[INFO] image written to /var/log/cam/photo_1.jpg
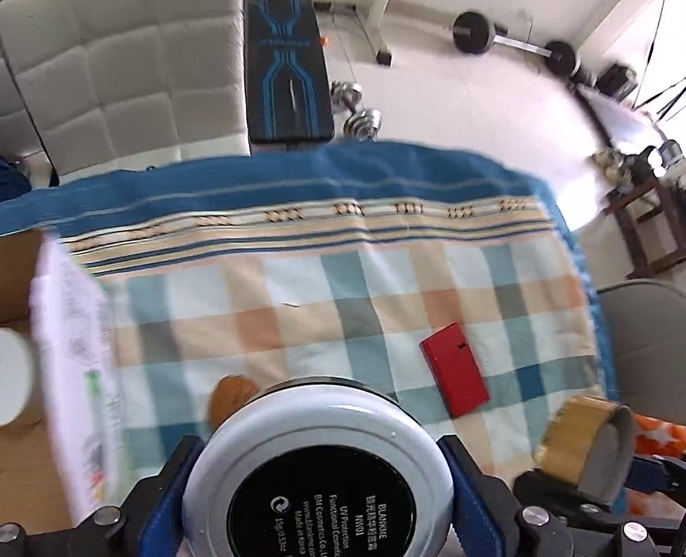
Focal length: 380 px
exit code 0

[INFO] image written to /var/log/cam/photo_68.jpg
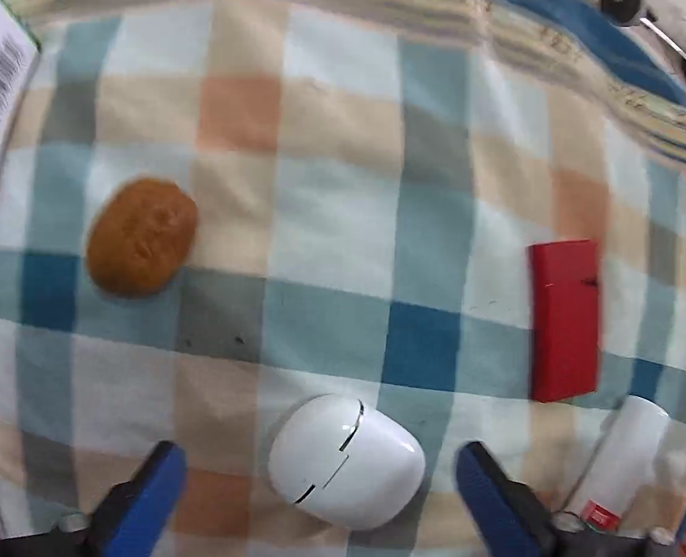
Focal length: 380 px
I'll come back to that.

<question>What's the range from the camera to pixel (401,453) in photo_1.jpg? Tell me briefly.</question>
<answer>It's 8.5 centimetres away.</answer>
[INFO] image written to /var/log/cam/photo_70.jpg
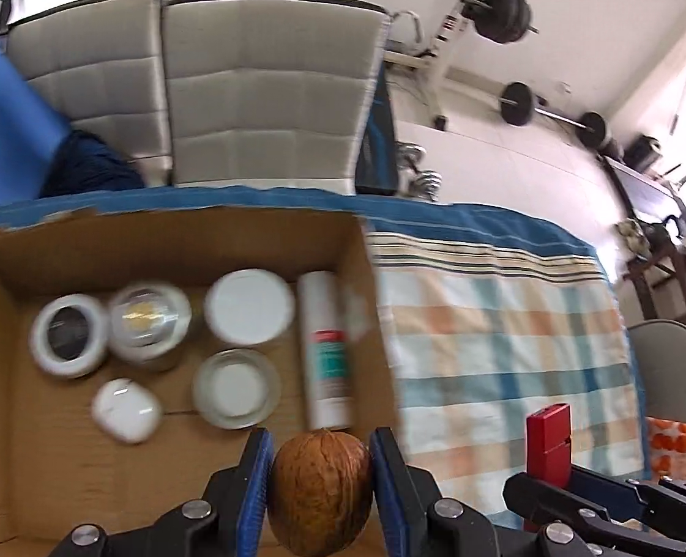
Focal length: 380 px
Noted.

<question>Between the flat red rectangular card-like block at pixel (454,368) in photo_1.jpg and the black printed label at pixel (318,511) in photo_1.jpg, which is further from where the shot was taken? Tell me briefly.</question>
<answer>The flat red rectangular card-like block, it's more distant.</answer>
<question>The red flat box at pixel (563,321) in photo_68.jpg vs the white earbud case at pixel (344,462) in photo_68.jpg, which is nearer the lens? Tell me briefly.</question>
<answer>The white earbud case sits closer.</answer>
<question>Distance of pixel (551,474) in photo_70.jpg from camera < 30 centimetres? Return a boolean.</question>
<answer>True</answer>
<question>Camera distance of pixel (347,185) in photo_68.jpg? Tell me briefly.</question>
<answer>Maybe 13.3 centimetres.</answer>
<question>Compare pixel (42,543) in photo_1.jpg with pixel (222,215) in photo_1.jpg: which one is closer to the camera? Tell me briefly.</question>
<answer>The nearer one is pixel (42,543) in photo_1.jpg.</answer>
